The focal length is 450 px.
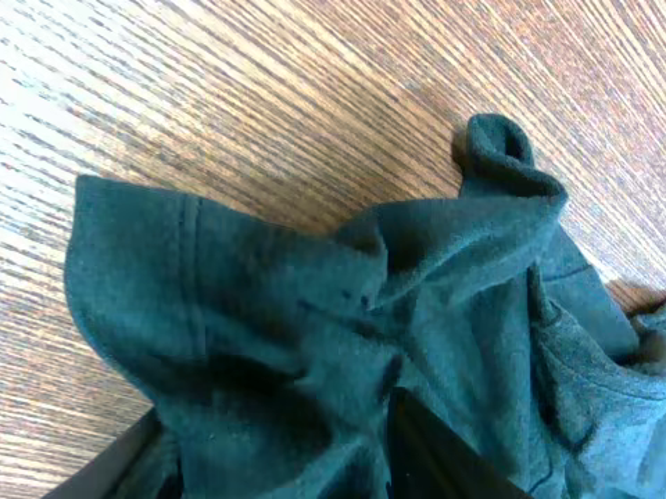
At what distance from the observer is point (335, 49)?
11.2 centimetres

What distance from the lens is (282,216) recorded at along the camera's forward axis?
11.4 centimetres

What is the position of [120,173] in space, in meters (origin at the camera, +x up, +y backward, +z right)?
(0.017, -0.094, -0.046)

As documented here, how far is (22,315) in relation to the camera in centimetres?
9.0

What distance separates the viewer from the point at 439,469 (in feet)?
0.216

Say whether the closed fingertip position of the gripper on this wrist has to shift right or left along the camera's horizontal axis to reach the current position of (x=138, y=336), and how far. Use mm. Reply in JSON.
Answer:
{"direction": "left", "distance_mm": 29}

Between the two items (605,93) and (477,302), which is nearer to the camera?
(477,302)

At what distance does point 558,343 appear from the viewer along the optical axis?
0.129 meters

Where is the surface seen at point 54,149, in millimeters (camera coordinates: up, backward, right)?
(21, -87, -57)

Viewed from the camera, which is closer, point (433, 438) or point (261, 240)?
point (433, 438)

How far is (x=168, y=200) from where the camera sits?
8.7 cm

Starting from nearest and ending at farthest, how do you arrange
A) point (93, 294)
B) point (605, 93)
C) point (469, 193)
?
point (93, 294)
point (469, 193)
point (605, 93)

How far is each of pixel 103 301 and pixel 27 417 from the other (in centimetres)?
3.9

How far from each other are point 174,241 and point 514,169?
8.8 centimetres

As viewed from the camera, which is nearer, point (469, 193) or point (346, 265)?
point (346, 265)

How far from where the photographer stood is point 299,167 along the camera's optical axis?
11.4 cm

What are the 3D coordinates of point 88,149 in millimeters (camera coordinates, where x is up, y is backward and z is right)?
(21, -91, -52)

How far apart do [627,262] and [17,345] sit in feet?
0.682

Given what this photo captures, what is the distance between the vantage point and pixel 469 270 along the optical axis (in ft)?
0.365

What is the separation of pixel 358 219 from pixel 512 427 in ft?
0.239

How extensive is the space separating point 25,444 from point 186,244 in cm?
6.1

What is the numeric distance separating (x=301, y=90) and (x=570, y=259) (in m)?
0.096

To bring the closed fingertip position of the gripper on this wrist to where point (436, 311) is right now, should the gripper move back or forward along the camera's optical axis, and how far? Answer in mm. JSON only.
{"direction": "forward", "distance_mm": 22}

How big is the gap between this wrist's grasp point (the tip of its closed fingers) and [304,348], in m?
0.013

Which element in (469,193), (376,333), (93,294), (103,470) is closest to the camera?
(103,470)

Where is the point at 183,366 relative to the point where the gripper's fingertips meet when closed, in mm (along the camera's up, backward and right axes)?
(10, 6, -21)

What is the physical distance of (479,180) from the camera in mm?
133
